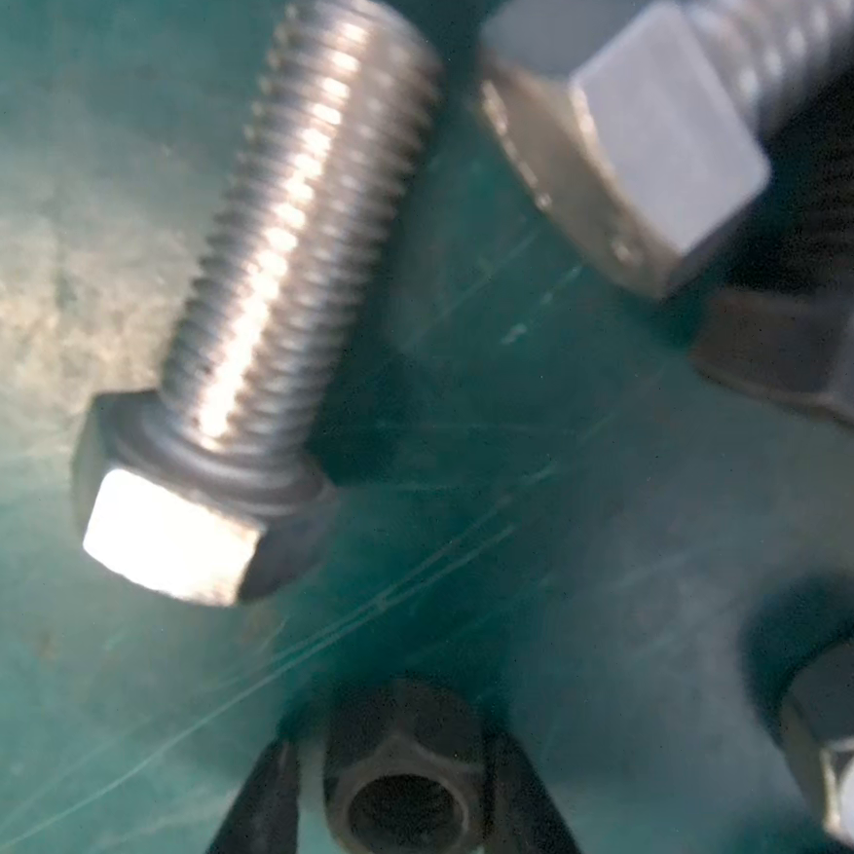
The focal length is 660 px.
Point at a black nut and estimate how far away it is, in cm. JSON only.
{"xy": [403, 764], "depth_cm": 8.0}
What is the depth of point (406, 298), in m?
0.072
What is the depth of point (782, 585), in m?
0.082
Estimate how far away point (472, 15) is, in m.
0.062
